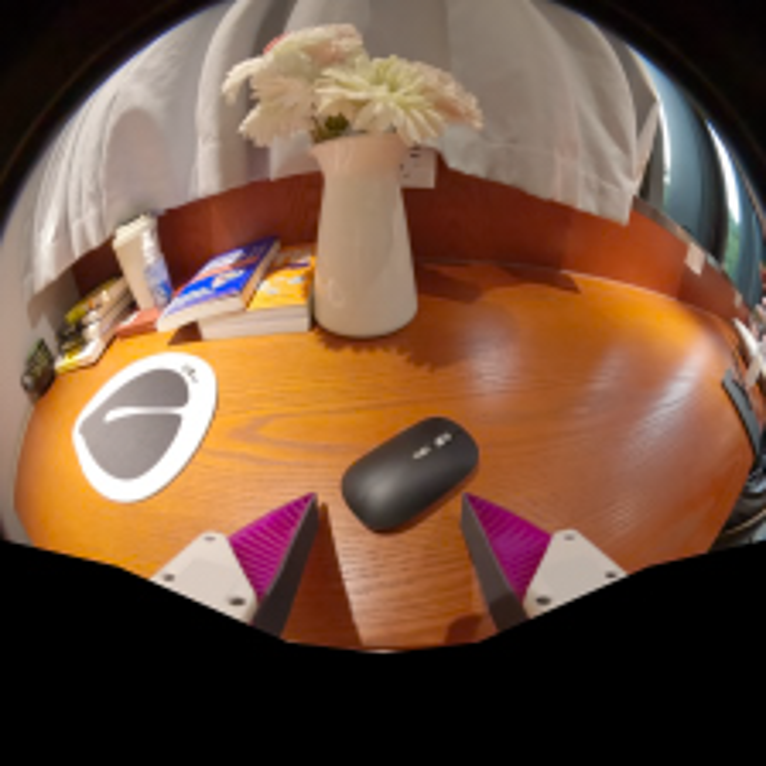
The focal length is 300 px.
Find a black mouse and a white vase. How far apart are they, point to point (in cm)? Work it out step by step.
Black mouse: pixel (408, 477), depth ~ 18.9 cm
White vase: pixel (364, 234), depth ~ 27.1 cm
Offset across the image ~ 21.1 cm
Depth offset = 27.1 - 18.9 = 8.2 cm
Straight-line distance = sqrt(offset across the image**2 + depth offset**2) = sqrt(21.1**2 + 8.2**2) = 22.6 cm
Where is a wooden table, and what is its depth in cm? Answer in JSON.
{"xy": [514, 377], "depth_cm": 29.5}
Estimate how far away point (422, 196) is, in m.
0.43
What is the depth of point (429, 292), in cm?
42.3
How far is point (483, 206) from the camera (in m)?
0.44
